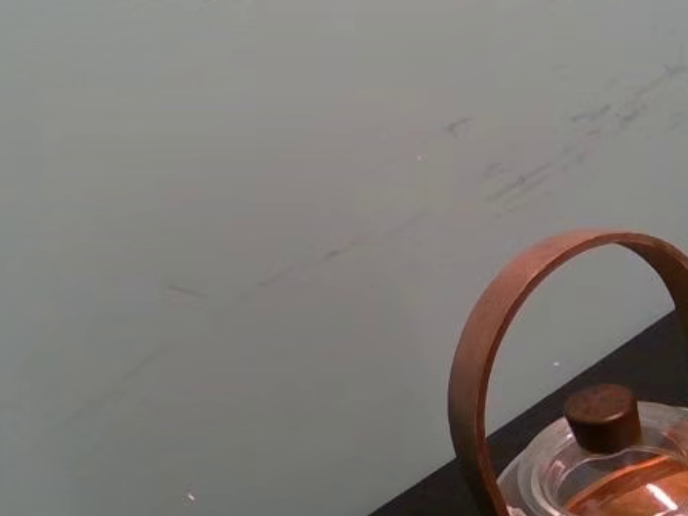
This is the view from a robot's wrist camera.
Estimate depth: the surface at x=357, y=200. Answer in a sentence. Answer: It's about 0.402m away.
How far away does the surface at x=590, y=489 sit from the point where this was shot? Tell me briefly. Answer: 0.231m.
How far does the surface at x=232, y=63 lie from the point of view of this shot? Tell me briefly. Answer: About 0.362m.
